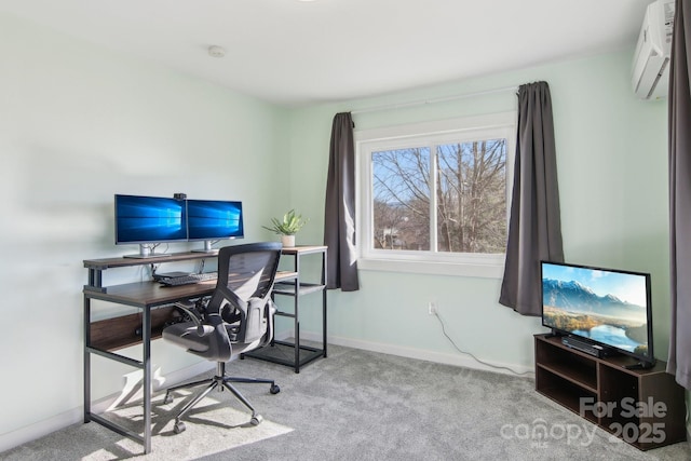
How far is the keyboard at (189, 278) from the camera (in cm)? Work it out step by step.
Edges: (154, 280), (216, 274)
Real span ≈ 41.0 cm
Span in the image = √((216 - 154)² + (280 - 274)²) = 62 px
Focal length ≈ 390 px
Distance = focal length · real span / span in the image = 390 · 41.0 / 62 = 257.9 cm
